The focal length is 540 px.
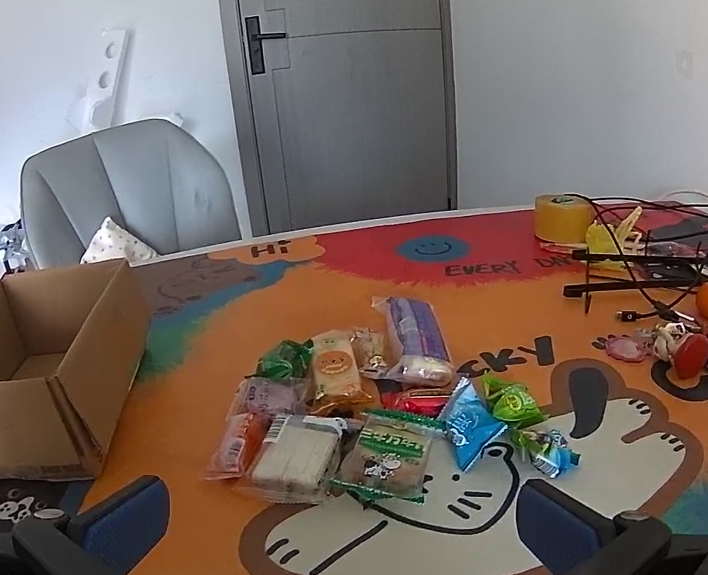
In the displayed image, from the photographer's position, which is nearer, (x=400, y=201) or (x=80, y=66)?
(x=80, y=66)

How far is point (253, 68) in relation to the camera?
1974 mm

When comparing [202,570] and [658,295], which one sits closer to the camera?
[202,570]

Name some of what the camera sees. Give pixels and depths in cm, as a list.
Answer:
- orange-faced pack (335,368): 43.9 cm
- white wafer pack (294,456): 35.0 cm
- purple pack (414,336): 46.0 cm
- green pouch (282,359): 43.9 cm
- table (495,562): 28.7 cm
- green candy (514,403): 38.0 cm

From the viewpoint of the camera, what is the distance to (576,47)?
119.8 centimetres

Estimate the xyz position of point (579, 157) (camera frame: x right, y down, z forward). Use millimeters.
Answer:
(576, -345, 1301)

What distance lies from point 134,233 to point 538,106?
1.139m

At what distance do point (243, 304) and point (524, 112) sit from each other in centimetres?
127.8

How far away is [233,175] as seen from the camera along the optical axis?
2.133m

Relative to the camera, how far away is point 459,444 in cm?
36.2

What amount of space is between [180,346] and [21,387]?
225 millimetres

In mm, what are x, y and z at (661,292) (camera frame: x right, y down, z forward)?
(357, -3, 564)

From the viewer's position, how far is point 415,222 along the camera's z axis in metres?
0.802

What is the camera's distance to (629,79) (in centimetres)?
102.4

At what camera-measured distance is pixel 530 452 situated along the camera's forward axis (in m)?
0.333

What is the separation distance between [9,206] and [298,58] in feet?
4.412

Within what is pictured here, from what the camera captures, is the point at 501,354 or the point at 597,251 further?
the point at 597,251

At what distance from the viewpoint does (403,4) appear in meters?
1.964
